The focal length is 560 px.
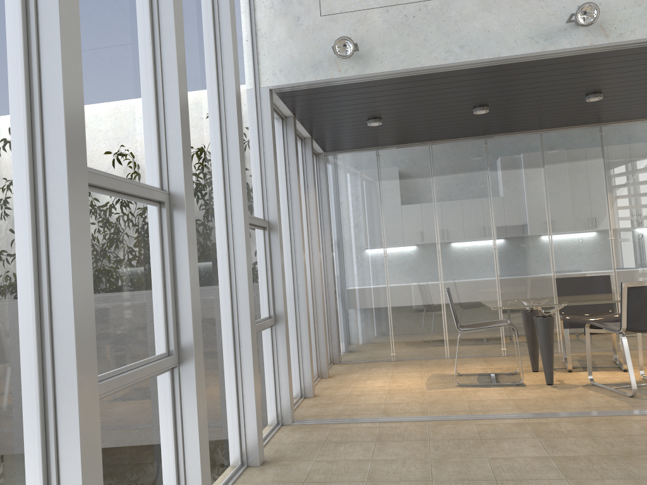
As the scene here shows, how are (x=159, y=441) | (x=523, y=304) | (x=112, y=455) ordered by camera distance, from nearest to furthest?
(x=112, y=455)
(x=159, y=441)
(x=523, y=304)

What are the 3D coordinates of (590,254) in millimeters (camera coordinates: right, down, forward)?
(3173, 139, 6660)

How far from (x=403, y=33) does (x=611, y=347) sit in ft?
14.9

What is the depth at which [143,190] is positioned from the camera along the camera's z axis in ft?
7.97

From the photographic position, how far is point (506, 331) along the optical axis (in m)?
6.76

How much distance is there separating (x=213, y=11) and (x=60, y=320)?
101 inches

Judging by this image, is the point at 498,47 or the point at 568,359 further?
the point at 568,359

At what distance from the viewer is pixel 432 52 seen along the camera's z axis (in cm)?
432

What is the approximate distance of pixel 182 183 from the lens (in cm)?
267

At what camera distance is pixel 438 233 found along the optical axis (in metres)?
6.99

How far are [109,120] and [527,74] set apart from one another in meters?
3.64

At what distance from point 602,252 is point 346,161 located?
10.7 ft

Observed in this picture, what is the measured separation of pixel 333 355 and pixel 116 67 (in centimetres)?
532

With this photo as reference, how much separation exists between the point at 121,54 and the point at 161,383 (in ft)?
4.76

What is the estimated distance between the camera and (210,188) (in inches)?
132

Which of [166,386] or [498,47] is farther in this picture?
[498,47]

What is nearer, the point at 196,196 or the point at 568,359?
the point at 196,196

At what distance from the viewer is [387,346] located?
699cm

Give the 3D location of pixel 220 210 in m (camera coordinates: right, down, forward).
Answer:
(-0.64, -0.20, 3.49)

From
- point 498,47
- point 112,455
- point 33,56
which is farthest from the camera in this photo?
point 498,47

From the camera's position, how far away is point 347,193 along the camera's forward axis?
7181 mm

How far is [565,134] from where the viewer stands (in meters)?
6.77

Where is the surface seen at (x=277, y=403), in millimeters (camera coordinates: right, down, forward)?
(-360, 1268, 4401)
